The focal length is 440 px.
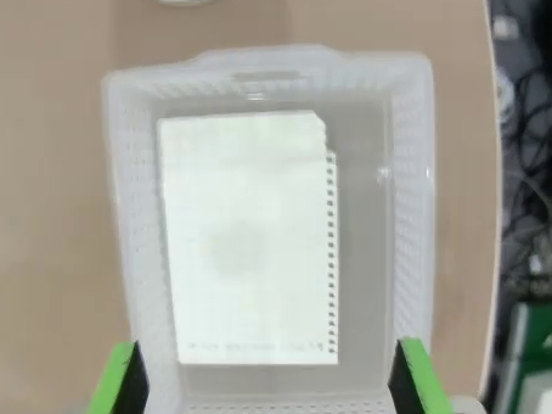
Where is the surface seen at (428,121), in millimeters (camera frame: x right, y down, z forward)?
(99, -56, 273)

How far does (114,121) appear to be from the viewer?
277 mm

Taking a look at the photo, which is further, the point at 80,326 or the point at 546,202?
the point at 546,202

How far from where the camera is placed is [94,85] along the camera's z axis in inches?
13.58

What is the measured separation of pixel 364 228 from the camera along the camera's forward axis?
0.354 metres

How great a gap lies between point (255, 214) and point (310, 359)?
0.446ft

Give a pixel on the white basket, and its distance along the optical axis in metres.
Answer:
(128, 229), 0.288 metres

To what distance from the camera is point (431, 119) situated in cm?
27.3

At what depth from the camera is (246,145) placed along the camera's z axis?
348 millimetres

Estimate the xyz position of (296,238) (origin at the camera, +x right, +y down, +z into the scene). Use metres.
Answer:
(0.016, 0.025, 0.356)

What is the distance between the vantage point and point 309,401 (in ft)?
1.225

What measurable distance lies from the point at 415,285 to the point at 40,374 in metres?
0.364

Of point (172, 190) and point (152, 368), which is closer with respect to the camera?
point (152, 368)

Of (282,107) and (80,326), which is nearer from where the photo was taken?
(282,107)

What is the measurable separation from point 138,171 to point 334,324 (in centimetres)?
20.4

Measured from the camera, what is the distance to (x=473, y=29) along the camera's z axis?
1.085 feet

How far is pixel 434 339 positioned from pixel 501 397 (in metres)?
1.017

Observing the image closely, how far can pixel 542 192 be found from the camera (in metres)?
1.167
